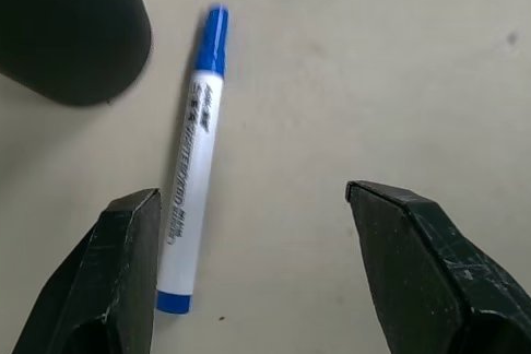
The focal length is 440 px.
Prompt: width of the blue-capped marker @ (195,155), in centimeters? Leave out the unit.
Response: 1.3

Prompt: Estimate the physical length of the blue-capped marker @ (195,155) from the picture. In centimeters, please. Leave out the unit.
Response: 12.4

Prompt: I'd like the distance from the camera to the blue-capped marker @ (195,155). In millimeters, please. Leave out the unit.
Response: 171

